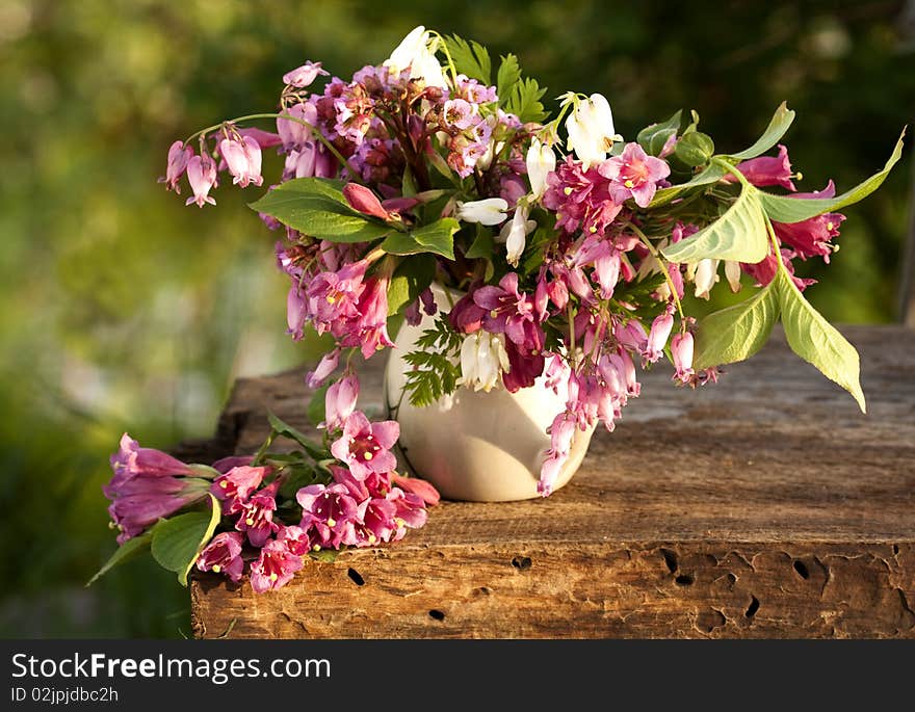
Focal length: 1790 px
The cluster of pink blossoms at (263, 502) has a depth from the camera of 0.76m.
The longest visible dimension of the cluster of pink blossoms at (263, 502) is 0.14m.
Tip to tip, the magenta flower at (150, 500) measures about 0.05m.
